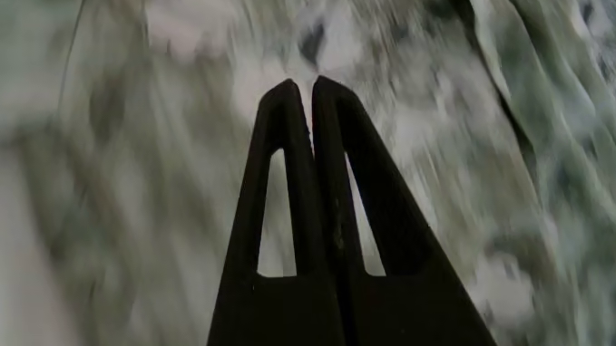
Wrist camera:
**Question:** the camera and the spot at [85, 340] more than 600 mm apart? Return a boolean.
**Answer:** False

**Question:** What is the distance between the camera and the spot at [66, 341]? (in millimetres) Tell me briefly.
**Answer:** Somewhere near 238 mm.

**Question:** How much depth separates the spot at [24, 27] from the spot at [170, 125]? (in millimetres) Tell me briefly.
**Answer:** My estimate is 41 mm.

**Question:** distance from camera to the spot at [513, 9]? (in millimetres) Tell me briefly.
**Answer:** The depth is 381 mm.

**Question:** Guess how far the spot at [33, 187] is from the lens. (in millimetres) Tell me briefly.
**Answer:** About 228 mm.

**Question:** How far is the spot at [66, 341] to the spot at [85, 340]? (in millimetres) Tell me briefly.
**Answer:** Somewhere around 8 mm.

